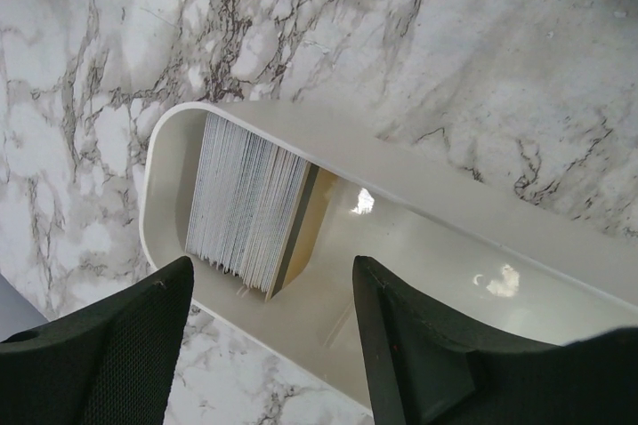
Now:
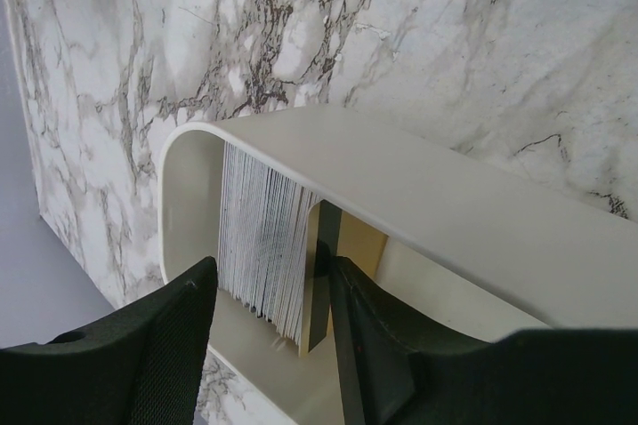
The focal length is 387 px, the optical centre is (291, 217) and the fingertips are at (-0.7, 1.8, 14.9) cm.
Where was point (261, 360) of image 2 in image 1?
[226, 306]
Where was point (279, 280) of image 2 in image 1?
[248, 238]
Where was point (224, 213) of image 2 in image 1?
[199, 183]
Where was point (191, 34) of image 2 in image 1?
[152, 33]
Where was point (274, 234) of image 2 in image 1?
[244, 196]
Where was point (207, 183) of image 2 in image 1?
[183, 160]
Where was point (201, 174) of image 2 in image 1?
[180, 151]
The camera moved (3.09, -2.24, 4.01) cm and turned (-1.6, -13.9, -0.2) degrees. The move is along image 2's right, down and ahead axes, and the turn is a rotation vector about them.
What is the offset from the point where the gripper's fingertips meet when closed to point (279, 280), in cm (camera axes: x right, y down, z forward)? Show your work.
In image 1: (248, 238)
Lens distortion: small
Corrected for the turn = (248, 238) rotated by (1.6, 13.9, 0.2) degrees = (342, 227)
Disparity in x = 342 - 279 = 63 px
Pixels from centre = 342 - 291 = 51 px
Depth = (focal length * move right - pixels from centre * move ahead) / disparity = (387 * 3.09 - 51 * 4.01) / 63 = (1195.83 - 204.51) / 63 = 991.32 / 63 = 15.7 cm
Right of the camera = (x - centre x) * depth / focal length = (279 - 291) * 15.7 / 387 = -0.5 cm
Down from the camera = (y - centre y) * depth / focal length = (280 - 217) * 15.7 / 387 = 2.6 cm
Offset = (right, down, depth) - fingertips = (-0.5, 2.6, 15.7) - (-0.7, 1.8, 14.9) = (0.2, 0.8, 0.8) cm
Would the fingertips close on that exact spot? maybe
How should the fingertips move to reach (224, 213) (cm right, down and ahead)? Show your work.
In image 1: (199, 183)
Lens distortion: small
Corrected for the turn = (199, 183) rotated by (1.6, 13.9, 0.2) degrees = (295, 173)
Disparity in x = 295 - 224 = 71 px
Pixels from centre = 295 - 291 = 4 px
Depth = (focal length * move right - pixels from centre * move ahead) / disparity = (387 * 3.09 - 4 * 4.01) / 71 = (1195.83 - 16.04) / 71 = 1179.79 / 71 = 16.6 cm
Right of the camera = (x - centre x) * depth / focal length = (224 - 291) * 16.6 / 387 = -2.9 cm
Down from the camera = (y - centre y) * depth / focal length = (213 - 217) * 16.6 / 387 = -0.2 cm
Offset = (right, down, depth) - fingertips = (-2.9, -0.2, 16.6) - (-0.7, 1.8, 14.9) = (-2.2, -2.0, 1.7) cm
Would the fingertips close on that exact spot? no
